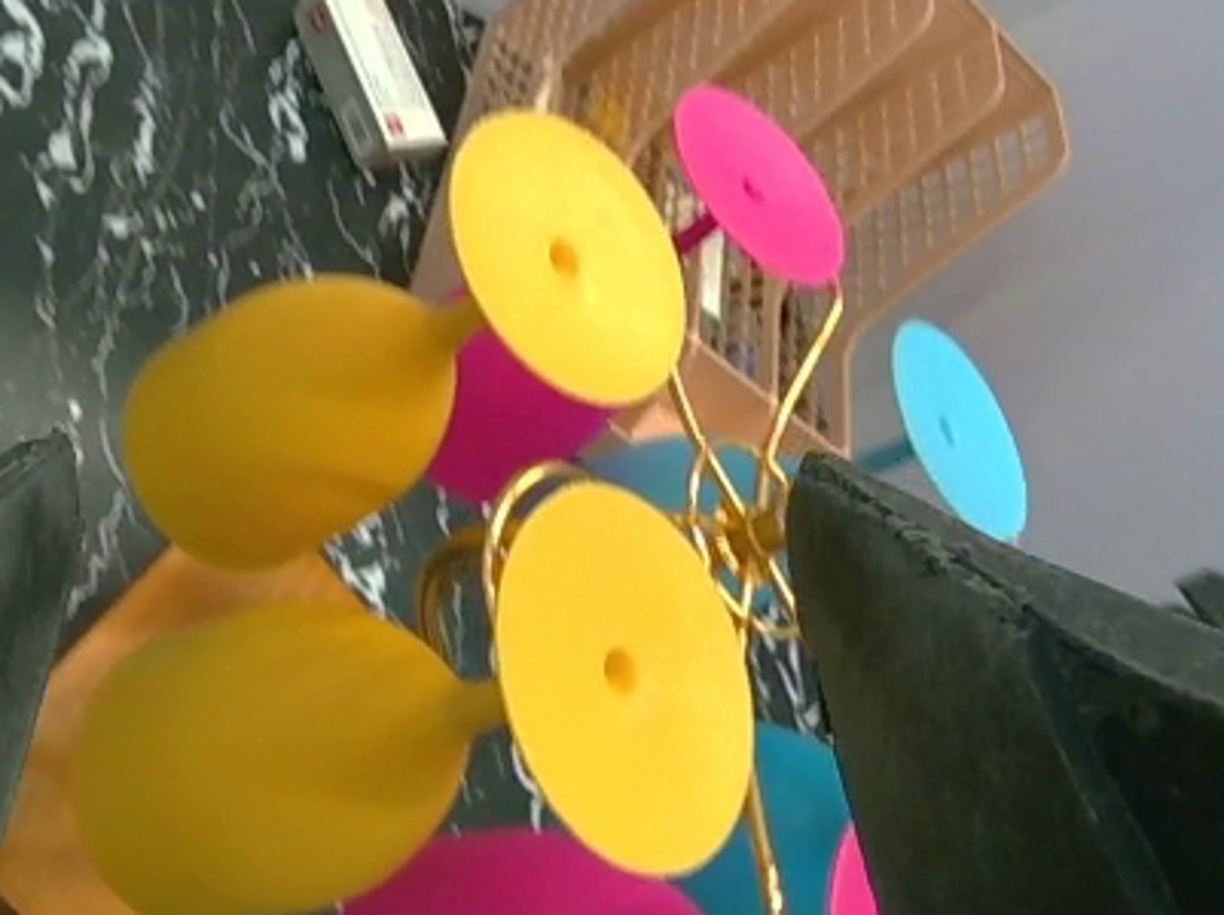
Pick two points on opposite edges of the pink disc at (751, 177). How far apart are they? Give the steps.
True size ≈ 7.5 cm
Endpoints: (685, 92), (831, 280)
Size in pixels = √((831 - 685)² + (280 - 92)²) = 238 px
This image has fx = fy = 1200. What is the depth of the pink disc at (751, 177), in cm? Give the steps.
Distance from the camera = focal length · true size / size in pixels = 1200 · 7.5 / 238 = 37.8 cm
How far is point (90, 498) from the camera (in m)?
0.552
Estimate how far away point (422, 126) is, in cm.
76.4
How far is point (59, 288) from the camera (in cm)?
58.7
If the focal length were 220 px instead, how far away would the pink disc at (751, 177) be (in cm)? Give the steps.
Distance from the camera = focal length · true size / size in pixels = 220 · 7.5 / 238 = 6.9 cm
